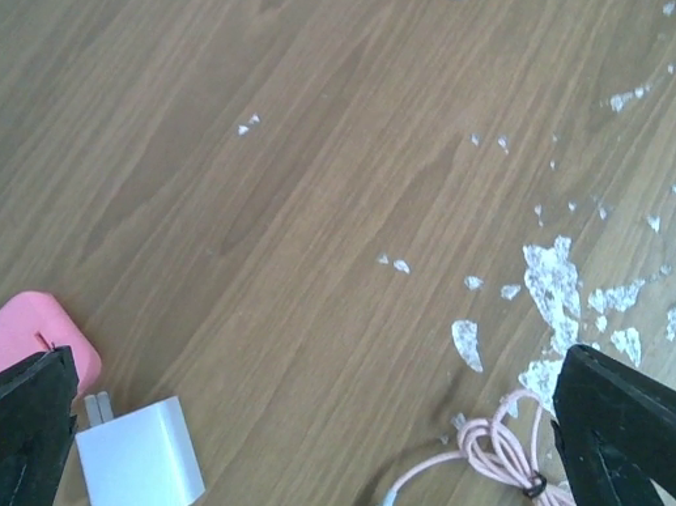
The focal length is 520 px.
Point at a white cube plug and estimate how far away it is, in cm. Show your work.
Location: (141, 454)
Edge pixels: (77, 449), (194, 449)
Span in pixels = 194 - 77 = 117 px
Actual span ≈ 5.7 cm
Distance = focal length · actual span / span in pixels = 520 · 5.7 / 117 = 25.3 cm
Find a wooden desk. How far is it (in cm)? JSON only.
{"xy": [285, 75], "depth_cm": 31.8}
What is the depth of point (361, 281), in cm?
28.3
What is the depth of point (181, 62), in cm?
32.9
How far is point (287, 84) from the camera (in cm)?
31.6
